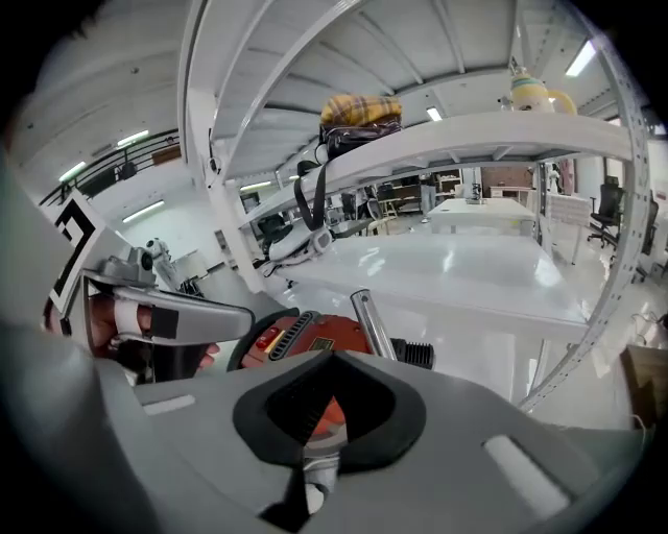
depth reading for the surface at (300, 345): 23.9 centimeters
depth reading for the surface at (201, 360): 11.1 centimeters
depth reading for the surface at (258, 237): 157.3 centimeters
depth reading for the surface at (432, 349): 22.5 centimeters
